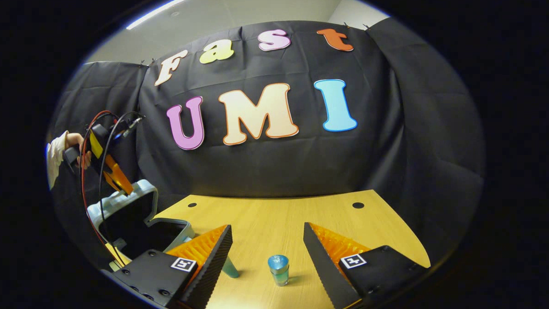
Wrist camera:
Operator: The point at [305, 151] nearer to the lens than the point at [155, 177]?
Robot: yes
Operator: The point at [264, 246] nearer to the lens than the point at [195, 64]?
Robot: yes
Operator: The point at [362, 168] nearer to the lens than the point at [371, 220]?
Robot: no
